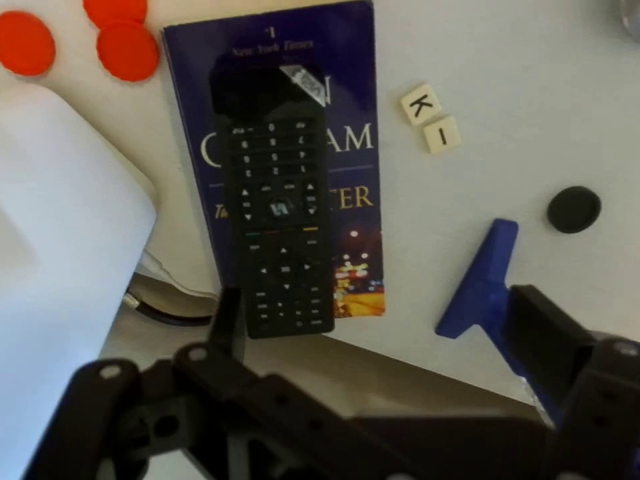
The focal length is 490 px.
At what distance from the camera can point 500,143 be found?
1.016ft

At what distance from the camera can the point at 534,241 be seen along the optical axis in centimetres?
34.8

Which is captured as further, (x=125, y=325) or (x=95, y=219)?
(x=125, y=325)

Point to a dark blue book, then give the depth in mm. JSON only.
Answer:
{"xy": [356, 167], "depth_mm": 279}

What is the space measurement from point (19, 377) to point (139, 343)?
23.0 cm

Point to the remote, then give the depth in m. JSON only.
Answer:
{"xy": [283, 220], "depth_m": 0.263}

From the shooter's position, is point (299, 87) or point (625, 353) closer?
point (625, 353)

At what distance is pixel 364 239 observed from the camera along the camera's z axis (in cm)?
30.3

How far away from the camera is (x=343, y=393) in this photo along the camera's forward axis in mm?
410

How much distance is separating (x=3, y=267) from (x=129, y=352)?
23.1cm

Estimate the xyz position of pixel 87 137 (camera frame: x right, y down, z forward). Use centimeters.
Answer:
(-12.4, -5.5, 25.3)

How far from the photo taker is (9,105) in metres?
0.218

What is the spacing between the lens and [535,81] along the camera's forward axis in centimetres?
29.3

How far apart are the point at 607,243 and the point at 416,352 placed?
6.07 inches

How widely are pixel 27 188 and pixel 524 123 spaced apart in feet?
0.888

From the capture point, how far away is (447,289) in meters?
0.362

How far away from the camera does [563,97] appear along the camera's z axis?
11.78 inches

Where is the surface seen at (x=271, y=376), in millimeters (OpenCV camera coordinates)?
(-10, 28, 98)
